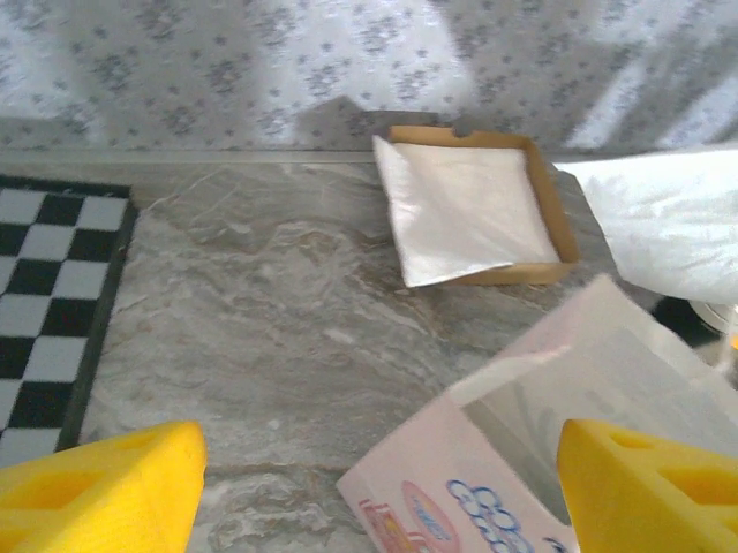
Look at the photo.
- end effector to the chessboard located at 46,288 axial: 30 centimeters
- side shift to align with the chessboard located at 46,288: 31 centimeters left
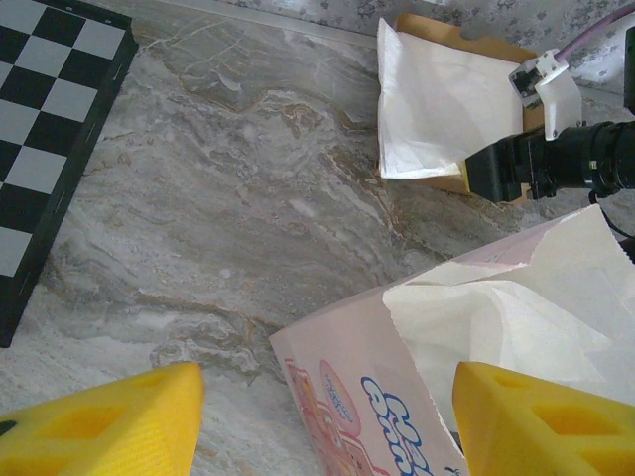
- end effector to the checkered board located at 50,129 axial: 31 centimeters
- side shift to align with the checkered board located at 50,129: 27 centimeters left
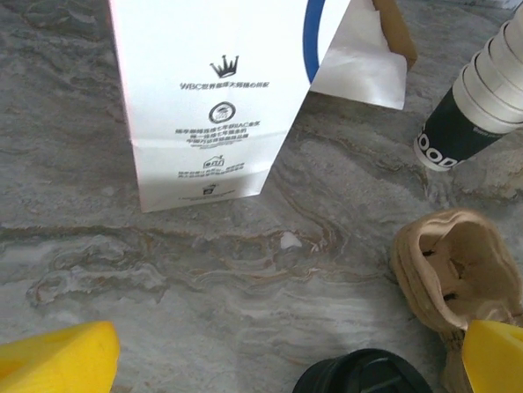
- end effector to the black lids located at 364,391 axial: 9 centimeters
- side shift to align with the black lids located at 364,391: 5 centimeters right
